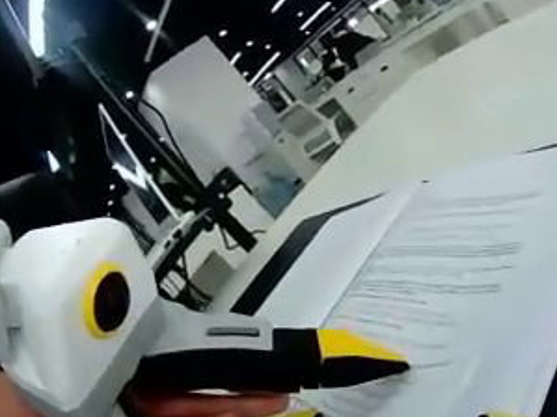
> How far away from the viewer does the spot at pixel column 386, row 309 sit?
~23.8 centimetres
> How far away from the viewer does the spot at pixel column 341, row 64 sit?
~482.5 centimetres
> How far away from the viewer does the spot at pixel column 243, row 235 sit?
~82.4 centimetres
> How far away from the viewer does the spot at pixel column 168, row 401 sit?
~18.1 centimetres
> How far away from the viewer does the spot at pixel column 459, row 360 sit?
~15.7 centimetres
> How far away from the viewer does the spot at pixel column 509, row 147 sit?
~29.3 centimetres
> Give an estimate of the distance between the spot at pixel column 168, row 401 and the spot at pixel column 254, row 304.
~30.7 centimetres
